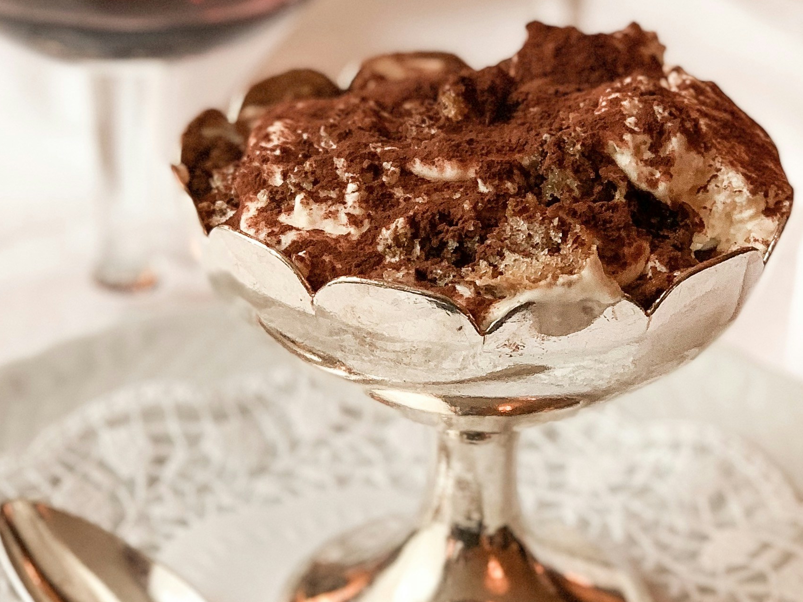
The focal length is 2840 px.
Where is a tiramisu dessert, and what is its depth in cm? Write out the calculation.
Location: (492, 173)
Edges: (179, 173), (783, 173)
Apparent size = 783 - 179 = 604 px
Physical size ≈ 9.3 cm
Distance from the camera = focal length · physical size / apparent size = 2840 · 9.3 / 604 = 43.7 cm
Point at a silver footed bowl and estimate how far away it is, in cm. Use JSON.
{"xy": [468, 541], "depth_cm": 48.0}
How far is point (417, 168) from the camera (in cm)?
44.0
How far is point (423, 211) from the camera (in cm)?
43.0
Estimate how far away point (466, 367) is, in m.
0.42
